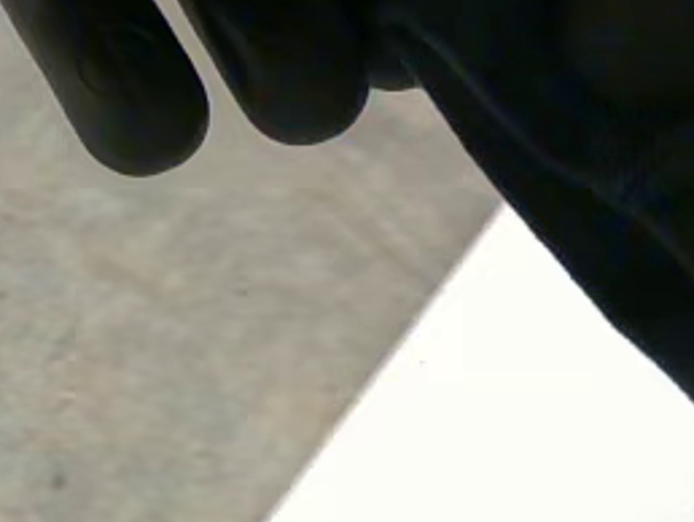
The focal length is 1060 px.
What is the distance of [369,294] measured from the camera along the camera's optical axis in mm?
599

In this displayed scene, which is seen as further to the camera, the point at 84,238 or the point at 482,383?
the point at 84,238

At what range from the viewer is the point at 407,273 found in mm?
606

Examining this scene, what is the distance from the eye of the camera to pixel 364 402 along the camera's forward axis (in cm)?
58.5

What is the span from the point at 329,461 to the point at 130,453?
0.335 feet

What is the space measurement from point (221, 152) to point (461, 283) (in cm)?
14.9

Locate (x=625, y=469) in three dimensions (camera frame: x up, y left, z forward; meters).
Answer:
(-0.066, -0.088, 0.336)

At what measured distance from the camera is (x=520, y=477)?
1.268ft

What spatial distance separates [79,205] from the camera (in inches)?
21.73

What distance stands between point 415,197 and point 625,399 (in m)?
0.264

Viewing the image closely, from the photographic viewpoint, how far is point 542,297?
0.481 meters

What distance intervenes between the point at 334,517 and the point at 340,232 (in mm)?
160

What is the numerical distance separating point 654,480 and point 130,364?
317 mm

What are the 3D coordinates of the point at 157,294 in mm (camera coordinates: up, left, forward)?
(-17, 98, 564)

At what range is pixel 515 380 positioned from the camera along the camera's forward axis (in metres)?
0.446

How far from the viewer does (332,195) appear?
1.942 ft

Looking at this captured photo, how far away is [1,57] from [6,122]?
33 millimetres

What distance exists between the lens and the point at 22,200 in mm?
544

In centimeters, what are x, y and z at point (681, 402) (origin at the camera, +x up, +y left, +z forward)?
(-4.5, -10.6, 33.4)
